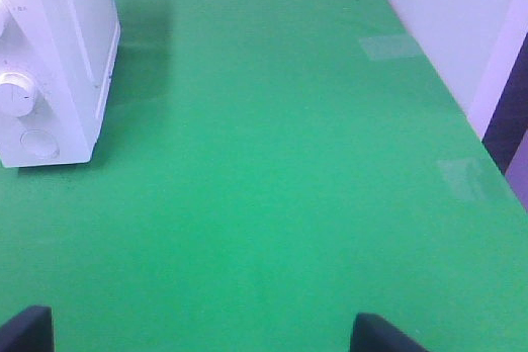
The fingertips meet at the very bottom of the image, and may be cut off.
Do we move right or left to line up with the microwave at (4, 70)?
Answer:
left
I need the approach-axis distance from the fingertips to the microwave at (4, 70).
Answer:
approx. 14.5in
To center the gripper's aim on the microwave at (4, 70), which vertical direction in the camera picture?
Answer:
up
